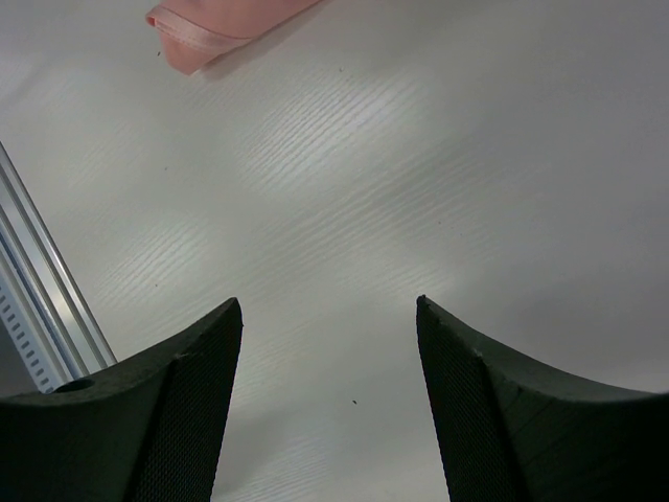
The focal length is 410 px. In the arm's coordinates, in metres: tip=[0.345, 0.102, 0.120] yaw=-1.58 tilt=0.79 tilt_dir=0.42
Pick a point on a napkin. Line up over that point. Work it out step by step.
Napkin: at (214, 23)
Spot straight below the gripper: (397, 257)
Offset right in the picture: about -0.105 m
Offset up in the picture: about 0.139 m
Picture right, in the arm's axes = (cos(yaw), sin(yaw)) = (cos(-1.58), sin(-1.58)) = (-0.009, -1.000)
Picture up, in the arm's axes = (-sin(yaw), cos(yaw)) = (1.000, -0.009)
Move = offset right * picture right + offset up * picture up = -0.105 * (-0.009, -1.000) + 0.139 * (1.000, -0.009) = (0.140, 0.104) m
New position = tip + move = (0.345, 0.102) + (0.140, 0.104) = (0.485, 0.206) m
Distance to move = sqrt(0.140^2 + 0.104^2) = 0.174 m
Lined up before the move (within 0.02 m)? 0.174 >= 0.02, so no
